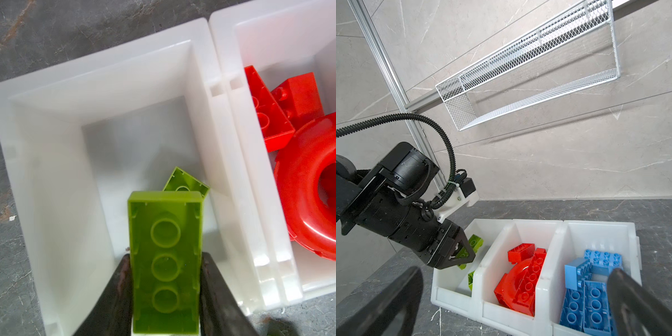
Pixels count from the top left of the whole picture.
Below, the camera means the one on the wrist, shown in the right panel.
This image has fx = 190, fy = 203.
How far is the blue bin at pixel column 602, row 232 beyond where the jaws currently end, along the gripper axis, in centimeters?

18.7 cm from the fingertips.

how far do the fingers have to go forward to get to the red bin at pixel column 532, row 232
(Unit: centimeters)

That'd be 24.6 cm.

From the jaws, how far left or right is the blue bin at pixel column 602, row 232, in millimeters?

157 mm right to line up with the blue bin at pixel column 602, row 232.

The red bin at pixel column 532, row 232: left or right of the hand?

Right.

